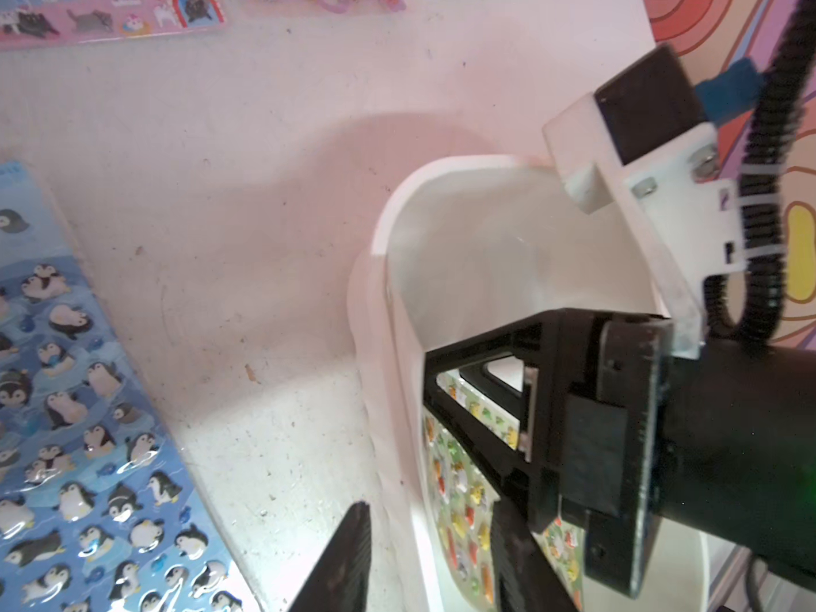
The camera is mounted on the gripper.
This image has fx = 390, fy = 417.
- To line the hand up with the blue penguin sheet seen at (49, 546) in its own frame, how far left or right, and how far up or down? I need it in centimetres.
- Go 13 cm left and 4 cm down.
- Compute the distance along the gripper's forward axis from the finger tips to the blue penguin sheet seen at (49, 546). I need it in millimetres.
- 19 mm or so.
